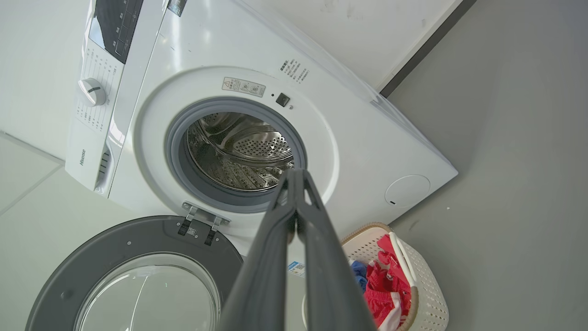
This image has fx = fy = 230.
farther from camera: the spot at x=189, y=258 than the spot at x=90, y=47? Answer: yes
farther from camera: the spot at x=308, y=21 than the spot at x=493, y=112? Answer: yes
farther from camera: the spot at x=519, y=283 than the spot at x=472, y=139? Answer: no
